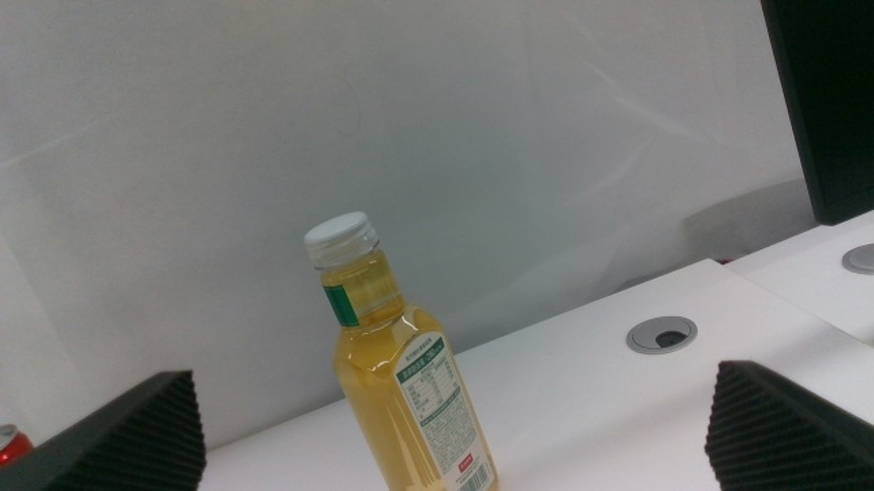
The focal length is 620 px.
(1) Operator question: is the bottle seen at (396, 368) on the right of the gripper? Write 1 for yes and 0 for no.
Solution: 0
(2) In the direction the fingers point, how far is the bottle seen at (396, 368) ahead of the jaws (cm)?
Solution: 20 centimetres
